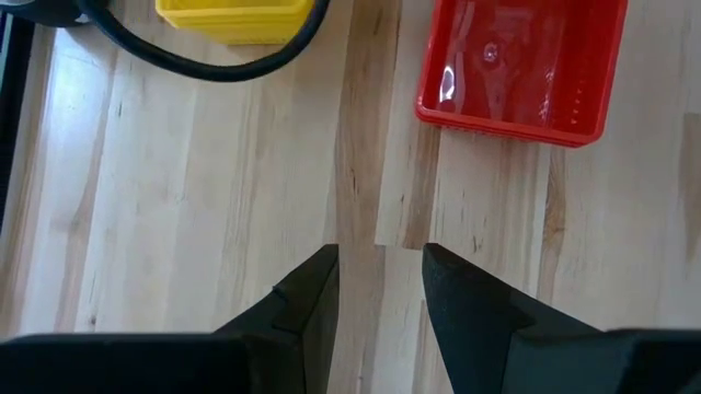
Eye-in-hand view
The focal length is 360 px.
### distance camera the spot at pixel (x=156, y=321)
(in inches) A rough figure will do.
About 13 in from the camera.

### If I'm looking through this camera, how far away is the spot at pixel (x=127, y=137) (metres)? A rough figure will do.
The camera is 0.34 m from the spot at pixel (x=127, y=137).

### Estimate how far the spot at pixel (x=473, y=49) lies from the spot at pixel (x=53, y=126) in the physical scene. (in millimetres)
I'd say 404 mm.

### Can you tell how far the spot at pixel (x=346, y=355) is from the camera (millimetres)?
295 mm, roughly.

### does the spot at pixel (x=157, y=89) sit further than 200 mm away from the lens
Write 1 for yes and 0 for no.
1

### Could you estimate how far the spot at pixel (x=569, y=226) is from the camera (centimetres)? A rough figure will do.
Looks like 28 cm.

